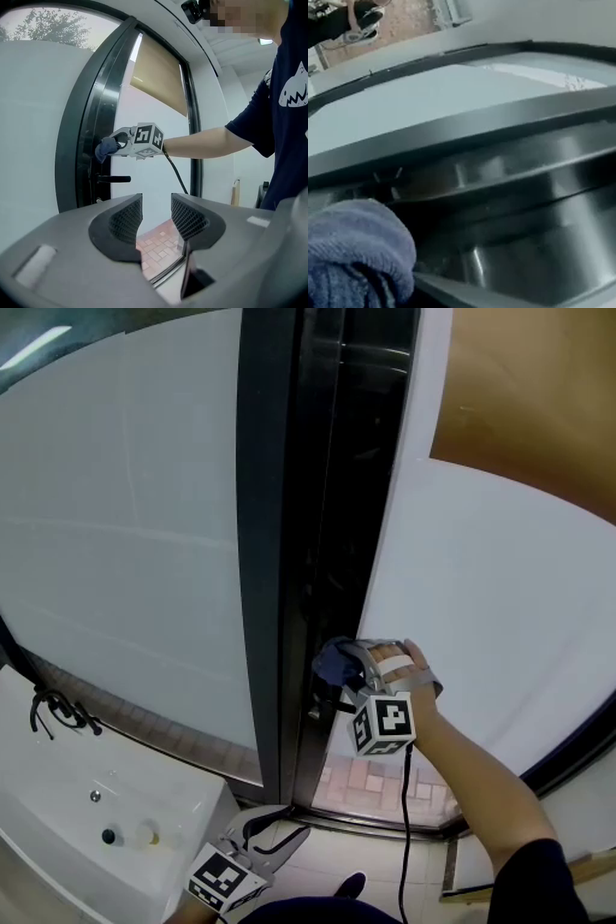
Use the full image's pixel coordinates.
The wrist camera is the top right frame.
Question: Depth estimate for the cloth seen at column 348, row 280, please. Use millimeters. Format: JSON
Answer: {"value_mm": 61}

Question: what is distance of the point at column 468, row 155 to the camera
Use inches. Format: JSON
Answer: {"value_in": 6.6}

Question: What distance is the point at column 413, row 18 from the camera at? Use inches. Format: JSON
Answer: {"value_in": 127.3}

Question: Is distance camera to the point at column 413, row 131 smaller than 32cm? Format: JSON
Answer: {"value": true}

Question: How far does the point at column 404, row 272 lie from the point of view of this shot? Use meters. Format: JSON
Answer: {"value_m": 0.077}

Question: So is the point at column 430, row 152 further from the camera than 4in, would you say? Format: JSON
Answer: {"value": true}

